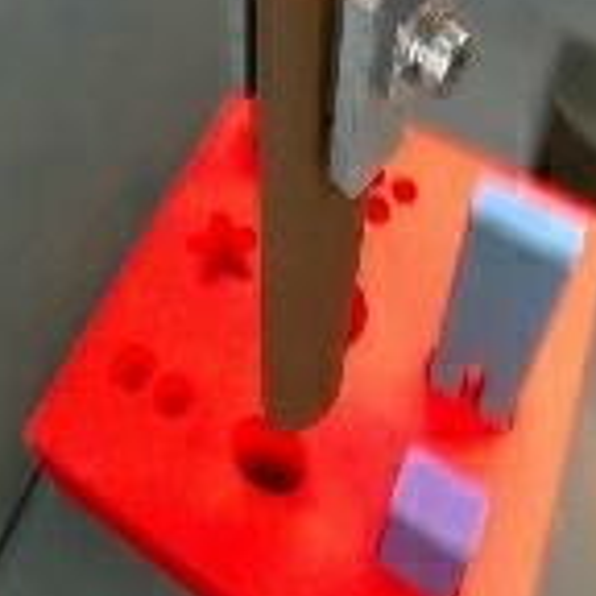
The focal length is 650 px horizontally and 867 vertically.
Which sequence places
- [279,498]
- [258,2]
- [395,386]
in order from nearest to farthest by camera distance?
[258,2] → [279,498] → [395,386]

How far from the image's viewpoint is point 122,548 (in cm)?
33.8

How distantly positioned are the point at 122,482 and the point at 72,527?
0.06 metres

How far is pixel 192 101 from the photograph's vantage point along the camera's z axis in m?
0.44

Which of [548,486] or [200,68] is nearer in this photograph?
[548,486]

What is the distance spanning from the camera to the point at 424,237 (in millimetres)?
360

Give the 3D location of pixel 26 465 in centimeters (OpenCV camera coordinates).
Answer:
(-14.6, 6.7, 34.7)

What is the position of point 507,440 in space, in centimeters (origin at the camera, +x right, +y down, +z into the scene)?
(9.7, 5.0, 31.0)

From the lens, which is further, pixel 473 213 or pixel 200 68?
pixel 200 68

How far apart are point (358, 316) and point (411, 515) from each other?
11.6 cm

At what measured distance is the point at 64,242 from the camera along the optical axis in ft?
1.21

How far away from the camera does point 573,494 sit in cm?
35.1

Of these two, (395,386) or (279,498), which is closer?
(279,498)

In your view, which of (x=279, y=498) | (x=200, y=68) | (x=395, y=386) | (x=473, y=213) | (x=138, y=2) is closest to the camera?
(x=473, y=213)

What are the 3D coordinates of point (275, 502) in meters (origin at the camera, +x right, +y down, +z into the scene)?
(-0.010, 0.069, 0.298)

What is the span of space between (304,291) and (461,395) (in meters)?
0.16

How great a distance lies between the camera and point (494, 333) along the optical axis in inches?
10.82

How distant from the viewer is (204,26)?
0.45 m

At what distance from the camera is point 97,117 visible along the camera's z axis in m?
0.39

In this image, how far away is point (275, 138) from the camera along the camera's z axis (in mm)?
149

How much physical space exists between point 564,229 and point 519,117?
255 millimetres

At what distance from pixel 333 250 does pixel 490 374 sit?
14.5 centimetres

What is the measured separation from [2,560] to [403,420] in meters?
0.21
